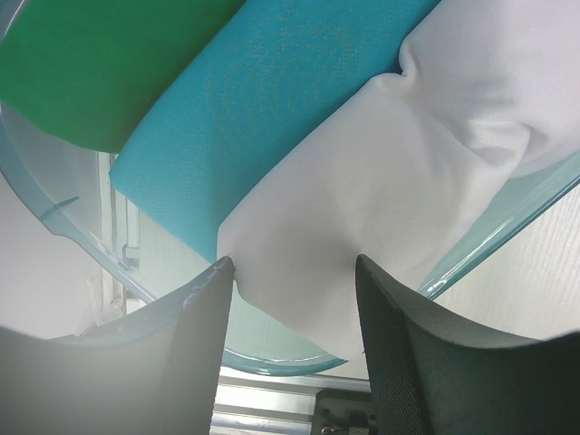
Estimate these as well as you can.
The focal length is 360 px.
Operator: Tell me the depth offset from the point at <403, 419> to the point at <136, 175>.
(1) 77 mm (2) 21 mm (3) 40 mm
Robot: (1) 77 mm
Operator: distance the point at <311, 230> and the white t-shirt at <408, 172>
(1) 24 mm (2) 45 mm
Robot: (2) 45 mm
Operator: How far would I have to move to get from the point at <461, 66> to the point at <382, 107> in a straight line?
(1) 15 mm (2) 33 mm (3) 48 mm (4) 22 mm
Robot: (2) 33 mm
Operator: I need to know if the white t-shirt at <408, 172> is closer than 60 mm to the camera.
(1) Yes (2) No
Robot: (2) No
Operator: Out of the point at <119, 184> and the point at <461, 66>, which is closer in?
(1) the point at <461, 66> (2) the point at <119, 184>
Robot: (1) the point at <461, 66>
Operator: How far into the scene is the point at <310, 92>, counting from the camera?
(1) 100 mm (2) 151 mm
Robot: (2) 151 mm
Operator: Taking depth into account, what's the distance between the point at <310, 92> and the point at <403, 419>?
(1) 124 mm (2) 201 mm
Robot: (1) 124 mm
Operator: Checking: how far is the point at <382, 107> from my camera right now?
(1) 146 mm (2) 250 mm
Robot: (1) 146 mm
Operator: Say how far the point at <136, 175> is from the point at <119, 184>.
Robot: 9 mm.
